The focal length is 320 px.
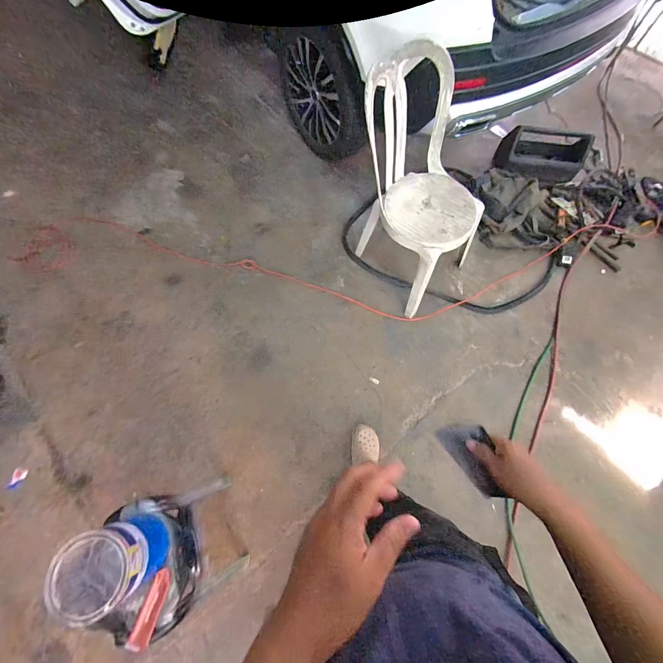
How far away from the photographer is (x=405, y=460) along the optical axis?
1.378m

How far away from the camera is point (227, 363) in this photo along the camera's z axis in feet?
5.230

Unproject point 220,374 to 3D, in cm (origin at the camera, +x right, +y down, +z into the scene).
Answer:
(-54.5, 21.1, 156.9)

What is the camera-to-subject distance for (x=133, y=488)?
133.7 cm

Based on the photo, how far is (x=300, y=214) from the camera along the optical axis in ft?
6.622

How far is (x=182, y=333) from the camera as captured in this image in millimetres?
1697

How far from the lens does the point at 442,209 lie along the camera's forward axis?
4.531 feet

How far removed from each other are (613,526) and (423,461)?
2.722ft

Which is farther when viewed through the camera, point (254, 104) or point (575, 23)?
point (254, 104)

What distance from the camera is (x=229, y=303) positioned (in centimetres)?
174.6

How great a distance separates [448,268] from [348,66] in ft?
3.643

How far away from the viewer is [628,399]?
1.486 meters

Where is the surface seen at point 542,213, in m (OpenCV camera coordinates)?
(1.283, -0.716, 1.941)

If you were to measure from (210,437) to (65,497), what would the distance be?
61.4cm

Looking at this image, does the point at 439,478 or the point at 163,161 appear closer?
the point at 439,478

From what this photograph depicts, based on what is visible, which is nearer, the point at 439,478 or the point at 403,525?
the point at 403,525

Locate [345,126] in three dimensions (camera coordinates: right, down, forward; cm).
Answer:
(7.9, -112.4, 175.7)

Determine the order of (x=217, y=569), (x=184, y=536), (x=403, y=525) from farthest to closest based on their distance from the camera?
(x=217, y=569), (x=184, y=536), (x=403, y=525)

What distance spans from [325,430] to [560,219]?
6.084ft

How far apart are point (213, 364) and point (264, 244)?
0.814 m

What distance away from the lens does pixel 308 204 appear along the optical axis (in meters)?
2.029

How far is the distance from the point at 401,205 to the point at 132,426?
1584mm

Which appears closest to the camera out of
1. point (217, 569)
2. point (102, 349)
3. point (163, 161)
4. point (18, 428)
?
point (217, 569)
